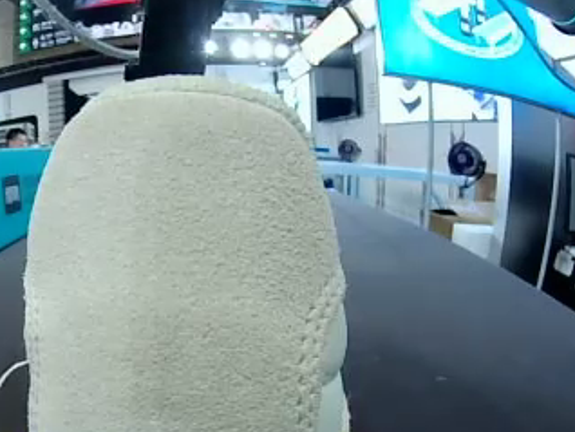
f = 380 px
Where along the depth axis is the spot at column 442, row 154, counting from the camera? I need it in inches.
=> ~148.4 in
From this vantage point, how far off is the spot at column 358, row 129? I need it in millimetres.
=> ~5442 mm
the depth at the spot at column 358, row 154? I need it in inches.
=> ~195.8 in
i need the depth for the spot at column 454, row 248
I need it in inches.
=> ~20.2 in
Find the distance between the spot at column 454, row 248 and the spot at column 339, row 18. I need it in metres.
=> ~5.790 m
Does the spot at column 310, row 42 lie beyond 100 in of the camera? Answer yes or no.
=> yes
